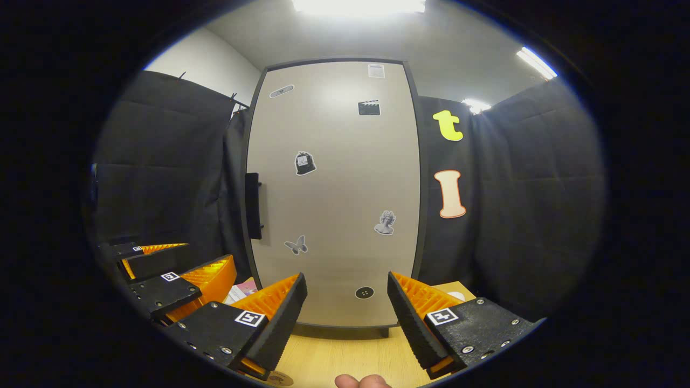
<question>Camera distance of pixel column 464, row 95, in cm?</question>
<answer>98.8 cm.</answer>
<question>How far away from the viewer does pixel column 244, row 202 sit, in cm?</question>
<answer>30.2 cm.</answer>
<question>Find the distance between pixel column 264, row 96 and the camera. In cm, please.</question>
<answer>32.1 cm.</answer>
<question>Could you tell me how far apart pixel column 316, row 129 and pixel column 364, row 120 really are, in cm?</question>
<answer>9.7 cm.</answer>
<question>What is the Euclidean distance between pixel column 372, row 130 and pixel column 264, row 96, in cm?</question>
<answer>28.8 cm.</answer>
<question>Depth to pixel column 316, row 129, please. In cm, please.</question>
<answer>31.7 cm.</answer>
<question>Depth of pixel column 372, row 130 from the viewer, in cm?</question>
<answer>30.8 cm.</answer>
